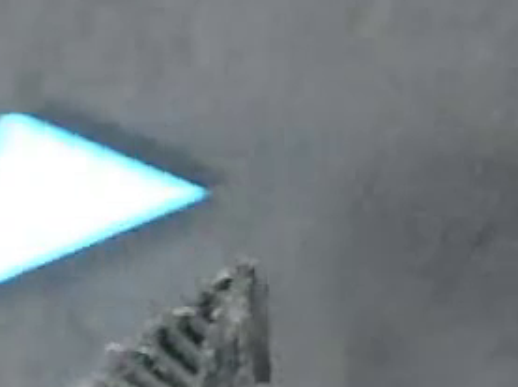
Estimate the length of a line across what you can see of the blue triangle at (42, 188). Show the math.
Actual span ≈ 2.4 cm
Endpoints: (12, 115), (69, 253)
Apparent span = √((69 - 12)² + (253 - 115)²) = 149 px
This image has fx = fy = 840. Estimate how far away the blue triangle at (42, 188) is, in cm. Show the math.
Distance = focal length × actual span / apparent span = 840 × 2.4 / 149 = 13.5 cm
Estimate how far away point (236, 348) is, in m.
0.115
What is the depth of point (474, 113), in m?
0.145
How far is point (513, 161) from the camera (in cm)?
14.6
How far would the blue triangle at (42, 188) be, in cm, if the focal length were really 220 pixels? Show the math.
Distance = focal length × actual span / apparent span = 220 × 2.4 / 149 = 3.5 cm
